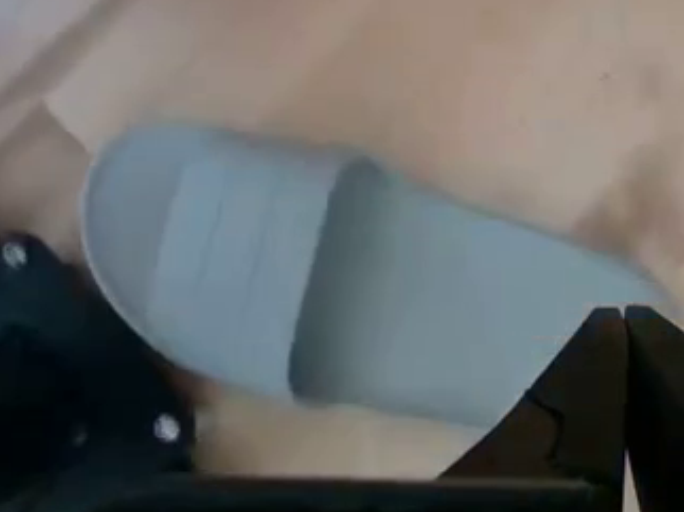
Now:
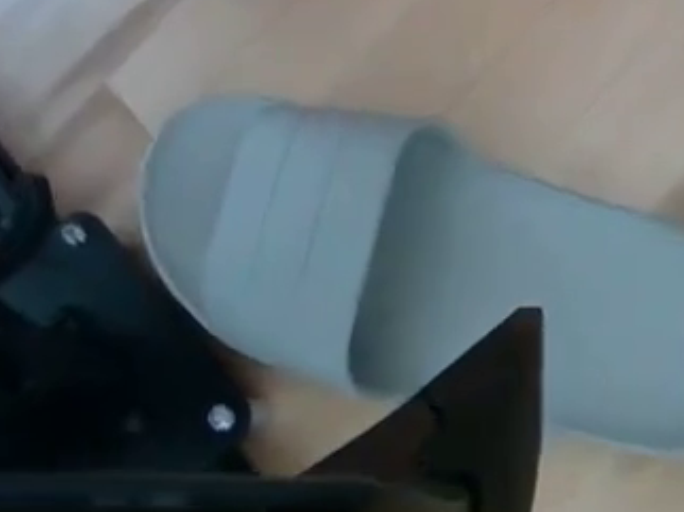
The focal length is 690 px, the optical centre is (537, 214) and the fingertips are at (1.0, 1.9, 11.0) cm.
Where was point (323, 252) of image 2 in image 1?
[262, 276]
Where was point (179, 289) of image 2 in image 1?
[121, 305]
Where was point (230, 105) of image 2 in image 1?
[168, 131]
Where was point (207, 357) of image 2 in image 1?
[148, 369]
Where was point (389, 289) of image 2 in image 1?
[325, 309]
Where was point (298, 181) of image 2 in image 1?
[237, 210]
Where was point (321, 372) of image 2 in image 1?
[263, 383]
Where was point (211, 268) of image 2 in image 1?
[156, 287]
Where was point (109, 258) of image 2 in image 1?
[50, 276]
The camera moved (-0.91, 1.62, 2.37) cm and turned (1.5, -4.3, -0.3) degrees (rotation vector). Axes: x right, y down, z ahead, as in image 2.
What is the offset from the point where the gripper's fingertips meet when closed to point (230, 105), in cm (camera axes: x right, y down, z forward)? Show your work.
Match in image 1: (168, 131)
Lens distortion: small
With the camera's turn undone = (168, 131) rotated by (-1.5, 4.3, 0.3) degrees = (233, 150)
Parallax in y = 150 − 105 = 45 px
Pixels from centre = 150 − 214 = -64 px
Depth = (focal length × move down − pixels from centre × move ahead) ÷ parallax = (690 × 1.62 − (-64) × 2.37) ÷ 45 = (1117.8 − (-151.68)) ÷ 45 = 1269.48 ÷ 45 = 28.2 cm
Right of the camera = (x − centre x) × depth ÷ focal length = (230 − 537) × 28.2 ÷ 690 = -12.5 cm
Down from the camera = (y − centre y) × depth ÷ focal length = (105 − 214) × 28.2 ÷ 690 = -4.5 cm
Offset = (right, down, depth) − fingertips = (-12.5, -4.5, 28.2) − (1.0, 1.9, 11.0) = (-13.5, -6.4, 17.2) cm
Between the fingers? no
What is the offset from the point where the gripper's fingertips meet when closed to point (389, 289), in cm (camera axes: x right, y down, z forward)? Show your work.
Match in image 1: (325, 309)
Lens distortion: small
With the camera's turn undone = (325, 309) rotated by (-1.5, 4.3, 0.3) degrees = (379, 324)
Parallax in y = 324 − 289 = 35 px
Pixels from centre = 324 − 214 = 110 px
Depth = (focal length × move down − pixels from centre × move ahead) ÷ parallax = (690 × 1.62 − 110 × 2.37) ÷ 35 = (1117.8 − 260.7) ÷ 35 = 857.1 ÷ 35 = 24.5 cm
Right of the camera = (x − centre x) × depth ÷ focal length = (389 − 537) × 24.5 ÷ 690 = -5.3 cm
Down from the camera = (y − centre y) × depth ÷ focal length = (289 − 214) × 24.5 ÷ 690 = 2.7 cm
Offset = (right, down, depth) − fingertips = (-5.3, 2.7, 24.5) − (1.0, 1.9, 11.0) = (-6.3, 0.8, 13.5) cm
Between the fingers? no
